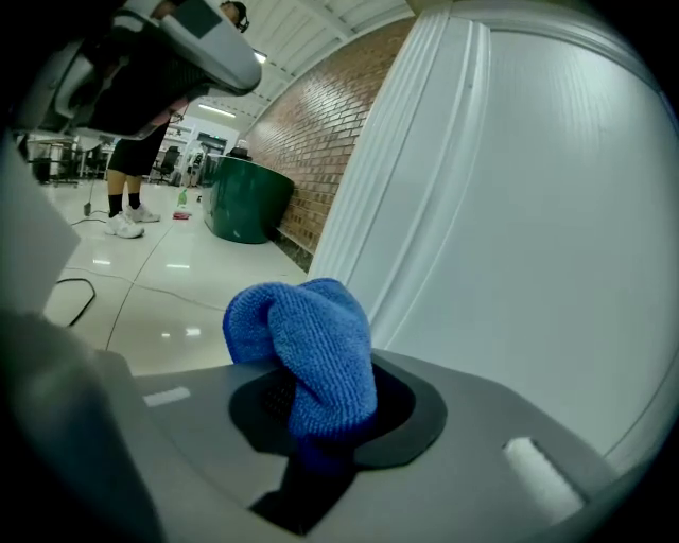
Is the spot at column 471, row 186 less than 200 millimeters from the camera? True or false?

True.

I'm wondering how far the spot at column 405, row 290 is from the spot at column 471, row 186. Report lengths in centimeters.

7.1

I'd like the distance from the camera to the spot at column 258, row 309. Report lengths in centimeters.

7.1

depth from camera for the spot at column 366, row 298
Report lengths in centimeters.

10.8

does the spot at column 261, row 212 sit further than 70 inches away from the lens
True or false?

False.

